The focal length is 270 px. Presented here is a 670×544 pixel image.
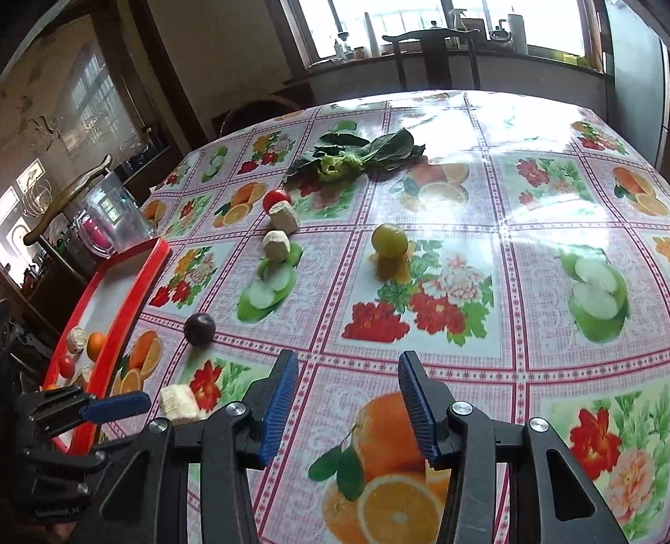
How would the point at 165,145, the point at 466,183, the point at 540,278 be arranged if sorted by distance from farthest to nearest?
the point at 165,145, the point at 466,183, the point at 540,278

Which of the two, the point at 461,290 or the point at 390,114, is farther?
the point at 390,114

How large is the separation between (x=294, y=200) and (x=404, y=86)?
121.6cm

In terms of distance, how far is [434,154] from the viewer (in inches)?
10.71

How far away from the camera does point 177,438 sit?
0.063 m

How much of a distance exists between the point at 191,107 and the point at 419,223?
190.2 cm

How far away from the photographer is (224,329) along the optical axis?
204 millimetres

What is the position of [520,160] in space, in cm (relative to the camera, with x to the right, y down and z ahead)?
(19.3, -12.1, 22.2)

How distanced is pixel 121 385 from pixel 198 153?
474 millimetres

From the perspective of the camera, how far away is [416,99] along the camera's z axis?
35.2cm

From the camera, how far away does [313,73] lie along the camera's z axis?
1.264 metres

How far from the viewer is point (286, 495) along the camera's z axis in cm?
10.7

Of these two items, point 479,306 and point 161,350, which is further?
point 161,350

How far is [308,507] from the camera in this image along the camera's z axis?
0.100 m

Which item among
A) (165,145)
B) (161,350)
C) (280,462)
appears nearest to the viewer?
(280,462)

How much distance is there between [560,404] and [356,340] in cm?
12.9

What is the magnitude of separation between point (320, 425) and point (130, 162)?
1.638 m

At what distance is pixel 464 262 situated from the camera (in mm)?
179

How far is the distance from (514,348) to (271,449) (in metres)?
0.134

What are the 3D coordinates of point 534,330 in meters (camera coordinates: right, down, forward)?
(0.117, 0.033, 0.126)

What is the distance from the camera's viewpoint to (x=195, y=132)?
151.9 cm

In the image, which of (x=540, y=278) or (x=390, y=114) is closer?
(x=540, y=278)

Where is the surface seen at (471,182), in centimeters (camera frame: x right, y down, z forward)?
(13.0, -8.8, 22.9)
